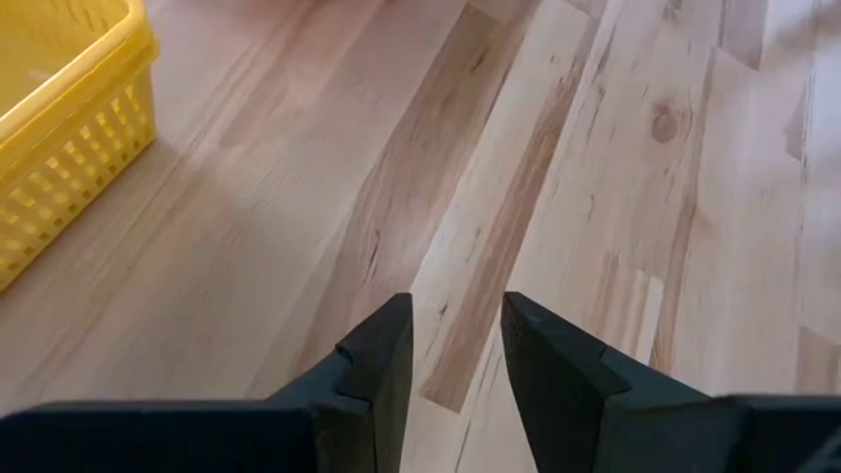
Prompt: Along the gripper's pointing direction, how far is the fingertip plane from the yellow basket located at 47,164?
(1) 62 mm (2) 43 mm
Response: (2) 43 mm

Prompt: Would the gripper have to move left or right to meet the yellow basket?
(1) right (2) left
Response: (2) left

Prompt: Up or down, going by the wrist camera, to point the end effector at the yellow basket?
(1) up (2) down
Response: (1) up

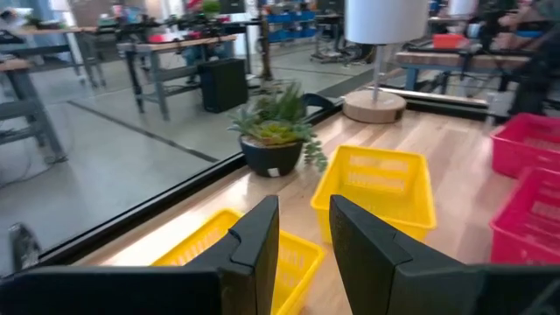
Prompt: Along the gripper's pointing direction, how far is the fingertip plane from the yellow basket located at 300,254?
(1) 48 mm (2) 98 mm
Response: (2) 98 mm

Prompt: Would the gripper have to move left or right to meet the small green plant located at 271,122?
(1) left (2) right
Response: (1) left

Prompt: Up or down, going by the wrist camera, to point the end effector at the yellow basket located at 300,254?
(1) up (2) down
Response: (2) down

